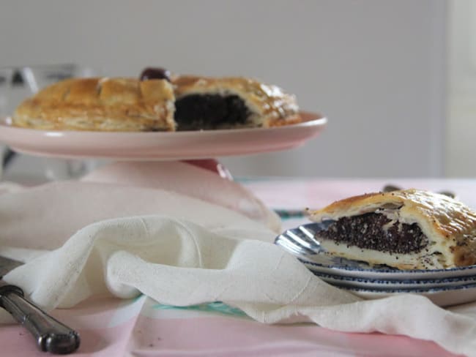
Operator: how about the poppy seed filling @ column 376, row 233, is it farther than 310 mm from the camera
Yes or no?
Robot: Yes.
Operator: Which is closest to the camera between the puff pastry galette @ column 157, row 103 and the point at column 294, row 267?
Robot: The point at column 294, row 267.
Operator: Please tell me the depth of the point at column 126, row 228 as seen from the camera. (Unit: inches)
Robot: 27.7 in.
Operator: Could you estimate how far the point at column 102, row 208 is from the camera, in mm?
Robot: 824 mm.
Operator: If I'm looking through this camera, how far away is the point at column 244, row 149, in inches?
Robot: 33.7 in.
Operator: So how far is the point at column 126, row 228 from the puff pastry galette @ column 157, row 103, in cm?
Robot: 24.4 cm.
